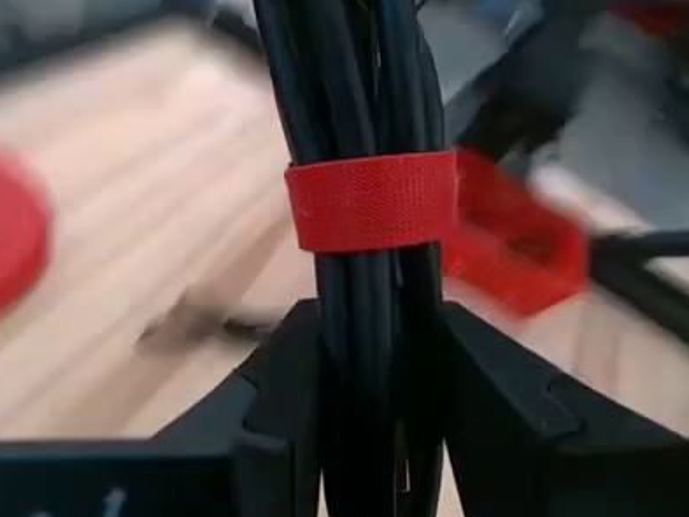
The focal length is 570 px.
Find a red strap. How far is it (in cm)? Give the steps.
Location: (370, 202)
Endpoints: (293, 211), (455, 195)
Size in the image = sqrt((455 - 293)^2 + (211 - 195)^2) = 163 px
True size ≈ 2.6 cm
Distance = focal length * true size / size in the image = 570 * 2.6 / 163 = 9.1 cm
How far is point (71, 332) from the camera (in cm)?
34.7
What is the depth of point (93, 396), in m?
0.326
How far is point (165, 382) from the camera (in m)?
0.347
